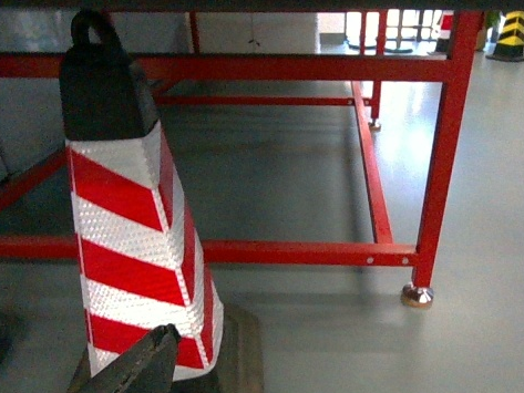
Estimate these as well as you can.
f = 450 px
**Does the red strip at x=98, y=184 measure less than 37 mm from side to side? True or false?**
False.

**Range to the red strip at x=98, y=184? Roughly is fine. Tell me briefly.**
610 mm from the camera.

